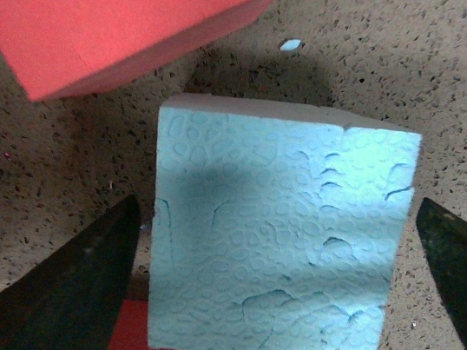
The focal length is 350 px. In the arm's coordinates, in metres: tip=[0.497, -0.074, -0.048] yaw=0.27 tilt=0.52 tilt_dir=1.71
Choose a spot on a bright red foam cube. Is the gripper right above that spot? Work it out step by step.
Bright red foam cube: at (83, 11)
Spot straight below the gripper: (277, 209)
Gap right in the picture: about -0.044 m
Gap up in the picture: about 0.043 m
Picture right, in the arm's axes = (cos(yaw), sin(yaw)) = (cos(0.27), sin(0.27)) = (0.964, 0.267)
Picture up, in the arm's axes = (-sin(yaw), cos(yaw)) = (-0.267, 0.964)
Move = gap right * picture right + gap up * picture up = -0.044 * (0.964, 0.267) + 0.043 * (-0.267, 0.964) = (-0.054, 0.030) m
New position = tip + move = (0.497, -0.074) + (-0.054, 0.030) = (0.443, -0.044) m
Distance to move = sqrt((-0.054)^2 + 0.030^2) = 0.062 m
Lined up (within 0.02 m)? 0.062 >= 0.02, so no
